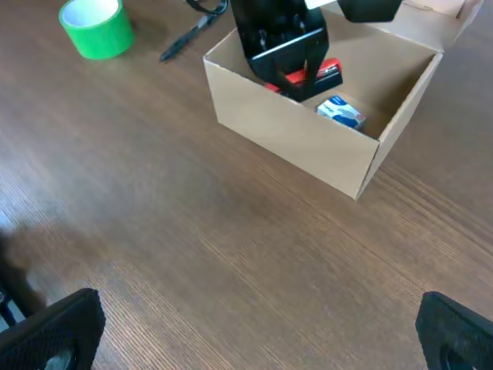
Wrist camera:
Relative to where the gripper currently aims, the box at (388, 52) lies 13.3 centimetres right and 5.1 centimetres up.
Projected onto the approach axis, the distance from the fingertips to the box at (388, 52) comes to 30.7 centimetres.
